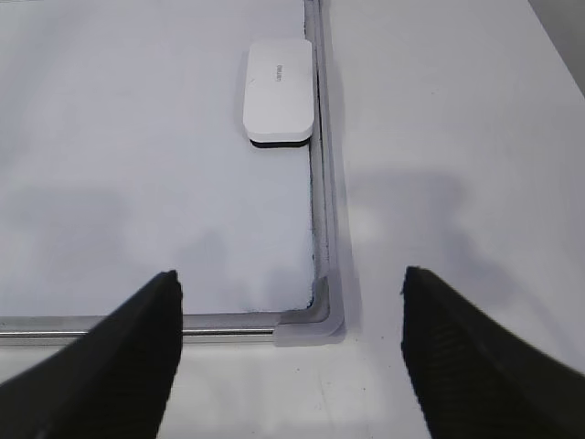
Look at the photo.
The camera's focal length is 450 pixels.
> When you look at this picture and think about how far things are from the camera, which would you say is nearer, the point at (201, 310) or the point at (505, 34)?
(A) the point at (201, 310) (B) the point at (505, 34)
A
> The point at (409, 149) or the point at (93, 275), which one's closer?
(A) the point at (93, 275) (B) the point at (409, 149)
A
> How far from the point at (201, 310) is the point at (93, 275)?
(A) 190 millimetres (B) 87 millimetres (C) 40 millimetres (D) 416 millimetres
B
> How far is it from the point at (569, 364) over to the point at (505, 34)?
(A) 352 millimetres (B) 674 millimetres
A
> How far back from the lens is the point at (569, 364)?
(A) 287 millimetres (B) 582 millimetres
A
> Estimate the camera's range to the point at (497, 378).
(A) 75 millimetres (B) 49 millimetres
A
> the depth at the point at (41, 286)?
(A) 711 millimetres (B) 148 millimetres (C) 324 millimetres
C
